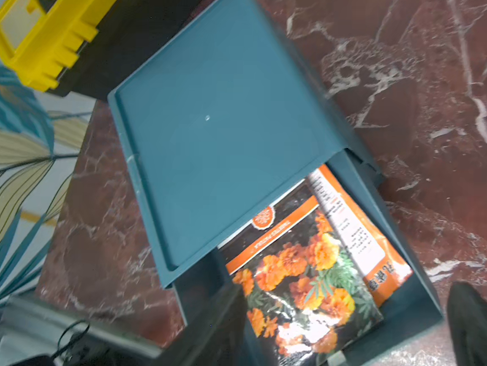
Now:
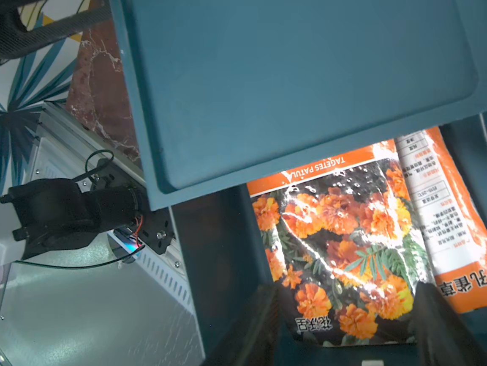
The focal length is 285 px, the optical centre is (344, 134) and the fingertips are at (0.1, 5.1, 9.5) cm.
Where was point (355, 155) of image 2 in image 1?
[295, 216]
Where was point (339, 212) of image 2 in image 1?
[293, 259]
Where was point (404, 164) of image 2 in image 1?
[325, 210]
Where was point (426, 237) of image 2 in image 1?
[350, 253]
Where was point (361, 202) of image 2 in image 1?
[306, 246]
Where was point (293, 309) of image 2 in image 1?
[276, 354]
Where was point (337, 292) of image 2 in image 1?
[303, 323]
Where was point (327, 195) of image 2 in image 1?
[284, 250]
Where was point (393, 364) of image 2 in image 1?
[349, 351]
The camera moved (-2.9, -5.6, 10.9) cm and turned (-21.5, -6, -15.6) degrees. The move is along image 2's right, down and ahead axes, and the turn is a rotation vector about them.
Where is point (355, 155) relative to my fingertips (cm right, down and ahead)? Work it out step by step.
Match in image 1: (295, 216)
Lens distortion: small, but non-square pixels can throw off triangulation
Depth ~ 18.0 cm
Right of the camera = (x - centre x) * depth / focal length = (355 - 344) * 18.0 / 285 = 0.7 cm
Down from the camera = (y - centre y) * depth / focal length = (155 - 134) * 18.0 / 285 = 1.3 cm
Offset = (right, down, depth) - fingertips = (0.7, 1.3, 18.0) - (0.1, 5.1, 9.5) = (0.6, -3.8, 8.5) cm
Would closing now pinch that exact spot? no
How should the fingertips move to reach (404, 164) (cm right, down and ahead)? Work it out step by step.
Match in image 1: (325, 210)
Lens distortion: small, but non-square pixels can throw off triangulation
Depth ~ 17.3 cm
Right of the camera = (x - centre x) * depth / focal length = (404 - 344) * 17.3 / 285 = 3.6 cm
Down from the camera = (y - centre y) * depth / focal length = (164 - 134) * 17.3 / 285 = 1.8 cm
Offset = (right, down, depth) - fingertips = (3.6, 1.8, 17.3) - (0.1, 5.1, 9.5) = (3.5, -3.3, 7.8) cm
Would closing now pinch that exact spot? no
